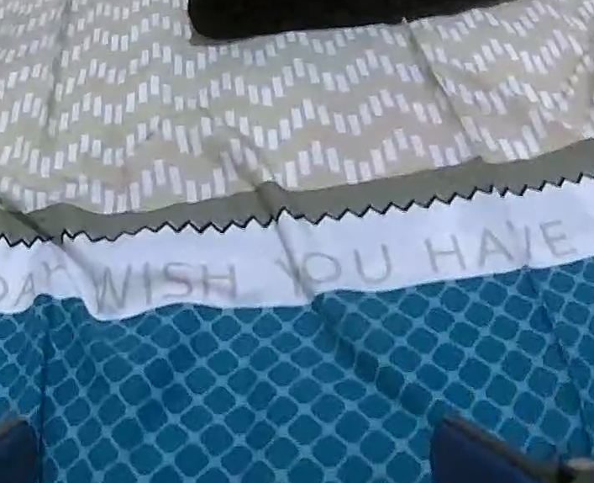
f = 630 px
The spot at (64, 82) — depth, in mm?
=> 345 mm, roughly.
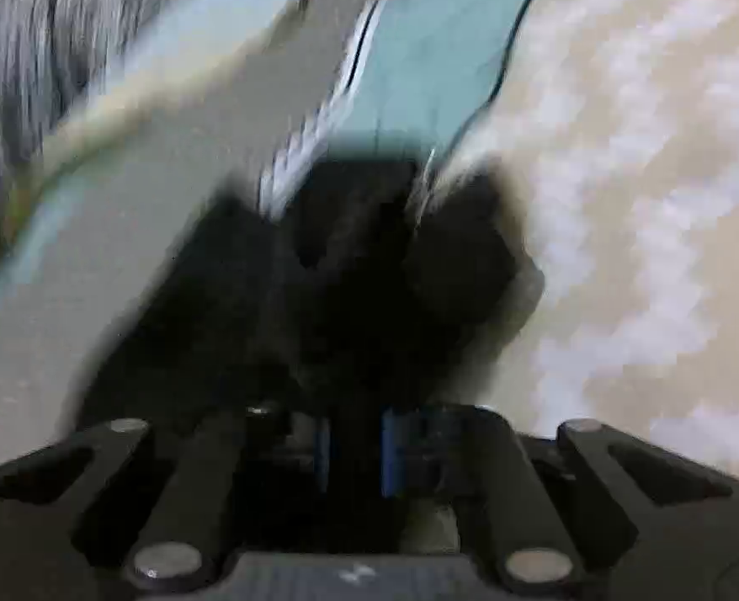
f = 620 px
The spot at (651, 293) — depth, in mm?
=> 133 mm, roughly.
